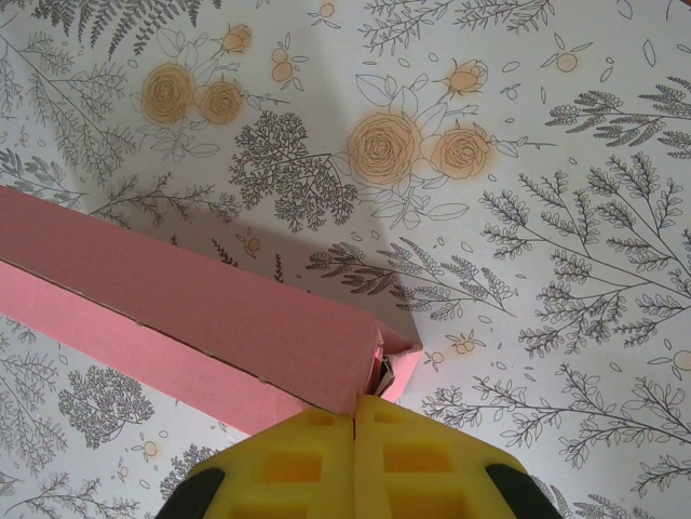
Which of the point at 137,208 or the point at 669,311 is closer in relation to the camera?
the point at 669,311

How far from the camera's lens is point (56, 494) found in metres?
0.279

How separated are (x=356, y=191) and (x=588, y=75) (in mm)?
126

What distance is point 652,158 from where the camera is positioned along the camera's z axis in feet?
0.631

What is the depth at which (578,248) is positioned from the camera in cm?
19.9

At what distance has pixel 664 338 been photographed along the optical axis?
18.8 centimetres

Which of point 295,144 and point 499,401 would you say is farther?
point 295,144

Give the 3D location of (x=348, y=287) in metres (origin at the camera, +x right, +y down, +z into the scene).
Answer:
(0.000, 0.015, 0.230)

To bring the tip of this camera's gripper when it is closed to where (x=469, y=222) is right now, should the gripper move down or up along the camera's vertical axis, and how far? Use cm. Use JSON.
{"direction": "up", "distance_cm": 5.4}

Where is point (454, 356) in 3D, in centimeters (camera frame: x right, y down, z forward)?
(5.3, 4.9, 21.3)

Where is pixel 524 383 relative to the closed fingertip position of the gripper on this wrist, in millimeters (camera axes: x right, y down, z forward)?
(84, 25, 110)

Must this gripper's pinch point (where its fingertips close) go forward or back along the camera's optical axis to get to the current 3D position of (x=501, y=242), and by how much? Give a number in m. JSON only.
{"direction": "forward", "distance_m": 0.116}

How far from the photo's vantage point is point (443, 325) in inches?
8.47

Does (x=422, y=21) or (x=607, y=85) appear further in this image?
(x=422, y=21)

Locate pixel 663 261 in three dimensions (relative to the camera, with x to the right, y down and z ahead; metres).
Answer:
(0.143, 0.001, 0.190)

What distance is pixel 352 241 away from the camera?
23.0cm

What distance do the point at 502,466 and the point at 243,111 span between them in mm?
239

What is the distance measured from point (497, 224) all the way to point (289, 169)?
117mm

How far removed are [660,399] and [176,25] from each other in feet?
1.112

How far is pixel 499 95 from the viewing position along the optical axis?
212mm

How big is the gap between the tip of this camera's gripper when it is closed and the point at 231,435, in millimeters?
180

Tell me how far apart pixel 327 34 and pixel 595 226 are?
176 mm

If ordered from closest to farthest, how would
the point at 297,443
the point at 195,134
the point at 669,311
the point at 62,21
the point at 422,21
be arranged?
the point at 297,443, the point at 669,311, the point at 422,21, the point at 195,134, the point at 62,21

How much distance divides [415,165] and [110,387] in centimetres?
23.5

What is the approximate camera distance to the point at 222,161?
0.254 meters

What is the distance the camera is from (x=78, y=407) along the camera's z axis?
27.7cm

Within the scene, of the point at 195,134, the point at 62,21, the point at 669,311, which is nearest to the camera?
the point at 669,311
